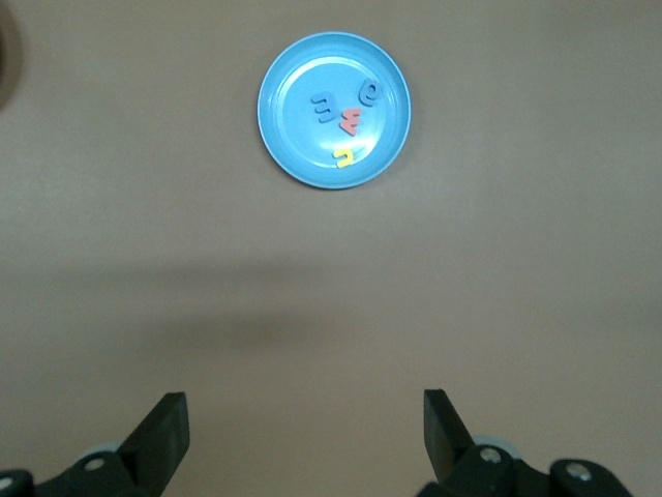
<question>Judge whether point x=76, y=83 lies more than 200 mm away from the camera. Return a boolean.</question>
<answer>True</answer>
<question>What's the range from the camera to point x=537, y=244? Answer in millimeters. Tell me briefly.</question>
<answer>Approximately 557 mm.</answer>
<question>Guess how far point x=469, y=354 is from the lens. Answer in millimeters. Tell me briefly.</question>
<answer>About 568 mm from the camera.</answer>
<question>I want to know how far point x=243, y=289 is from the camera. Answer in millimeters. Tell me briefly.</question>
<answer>553 mm or so.</answer>
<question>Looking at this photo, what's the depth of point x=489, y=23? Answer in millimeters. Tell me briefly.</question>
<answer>Somewhere near 530 mm.</answer>
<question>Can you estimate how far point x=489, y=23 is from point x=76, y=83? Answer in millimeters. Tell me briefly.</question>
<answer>555 mm</answer>
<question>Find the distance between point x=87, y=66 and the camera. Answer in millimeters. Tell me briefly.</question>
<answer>Maybe 522 mm.</answer>
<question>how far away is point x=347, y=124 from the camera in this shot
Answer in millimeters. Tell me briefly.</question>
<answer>The depth is 530 mm.</answer>
